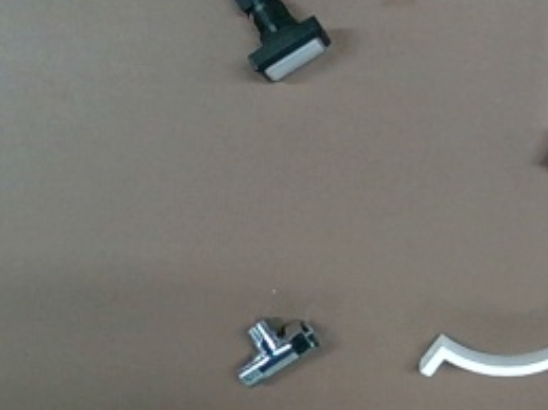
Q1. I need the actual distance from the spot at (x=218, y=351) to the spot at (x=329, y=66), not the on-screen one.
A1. 8.3 inches.

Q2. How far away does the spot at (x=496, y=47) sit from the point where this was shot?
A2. 21.1 inches.

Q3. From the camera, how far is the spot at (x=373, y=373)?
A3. 22.3 inches.

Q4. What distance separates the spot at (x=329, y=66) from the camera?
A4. 21.9 inches.

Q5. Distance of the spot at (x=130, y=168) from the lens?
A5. 23.0 inches.

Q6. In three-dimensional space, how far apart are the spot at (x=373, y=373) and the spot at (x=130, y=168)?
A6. 8.5 inches.

